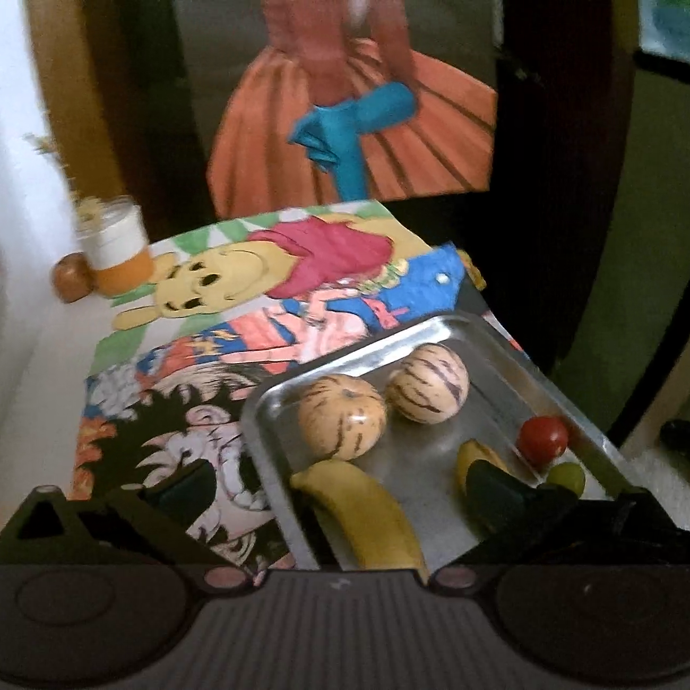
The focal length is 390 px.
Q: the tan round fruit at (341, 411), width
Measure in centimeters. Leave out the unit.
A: 5.3
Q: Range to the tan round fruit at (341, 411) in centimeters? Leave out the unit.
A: 22.4
